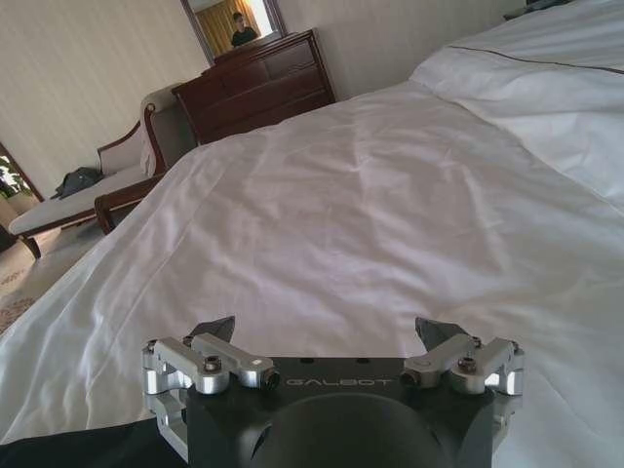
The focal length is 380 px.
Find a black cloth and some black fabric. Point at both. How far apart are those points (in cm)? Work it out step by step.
Black cloth: at (241, 38), depth ≈ 311.2 cm
Black fabric: at (83, 177), depth ≈ 351.1 cm
Offset across the image ≈ 188.0 cm
Depth offset = 351.1 - 311.2 = 39.9 cm
Straight-line distance = sqrt(offset across the image^2 + depth offset^2) = sqrt(188.0^2 + 39.9^2) = 192.2 cm
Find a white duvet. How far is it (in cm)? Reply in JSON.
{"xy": [449, 195], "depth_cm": 56.1}
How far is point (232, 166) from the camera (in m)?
1.125
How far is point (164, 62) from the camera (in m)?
3.270
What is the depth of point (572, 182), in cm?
48.9
